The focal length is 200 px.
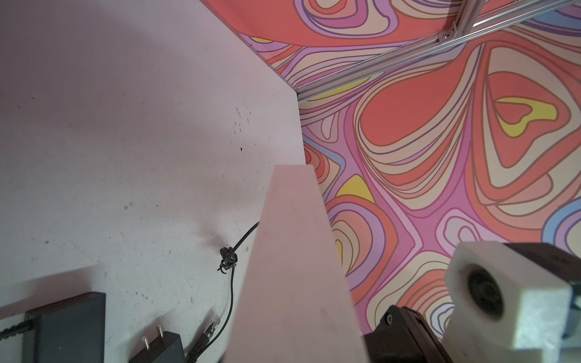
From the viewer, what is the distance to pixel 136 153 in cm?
21.1

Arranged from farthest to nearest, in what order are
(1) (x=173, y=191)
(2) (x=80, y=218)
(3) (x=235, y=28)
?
(3) (x=235, y=28) > (1) (x=173, y=191) > (2) (x=80, y=218)

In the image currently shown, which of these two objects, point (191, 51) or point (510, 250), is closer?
point (510, 250)

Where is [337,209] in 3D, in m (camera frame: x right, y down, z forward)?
(0.146, 0.093, 0.654)

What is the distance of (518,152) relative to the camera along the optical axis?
1.541 feet

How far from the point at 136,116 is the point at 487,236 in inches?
28.21

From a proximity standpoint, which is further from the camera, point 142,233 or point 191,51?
point 191,51

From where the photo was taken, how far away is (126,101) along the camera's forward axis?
0.210 metres

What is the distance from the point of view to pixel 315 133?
27.58 inches

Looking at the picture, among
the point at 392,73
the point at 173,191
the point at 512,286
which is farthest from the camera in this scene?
the point at 392,73

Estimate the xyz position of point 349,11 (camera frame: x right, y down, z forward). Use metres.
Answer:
(0.125, -0.339, 0.442)

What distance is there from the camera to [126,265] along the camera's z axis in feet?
0.621

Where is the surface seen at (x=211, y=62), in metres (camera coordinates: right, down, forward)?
(-0.133, -0.176, 0.331)

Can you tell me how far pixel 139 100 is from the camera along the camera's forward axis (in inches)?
8.74

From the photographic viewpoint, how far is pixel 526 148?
46.4 cm

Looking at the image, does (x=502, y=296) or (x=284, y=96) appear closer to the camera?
(x=502, y=296)

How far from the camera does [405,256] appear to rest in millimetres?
561

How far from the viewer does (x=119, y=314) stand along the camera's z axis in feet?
0.589

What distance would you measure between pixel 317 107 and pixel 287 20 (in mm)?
293

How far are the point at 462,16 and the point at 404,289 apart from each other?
25.36 inches

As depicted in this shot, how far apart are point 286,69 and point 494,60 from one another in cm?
52.4

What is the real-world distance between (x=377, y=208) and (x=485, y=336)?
53.7 cm

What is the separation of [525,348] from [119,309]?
0.881 feet
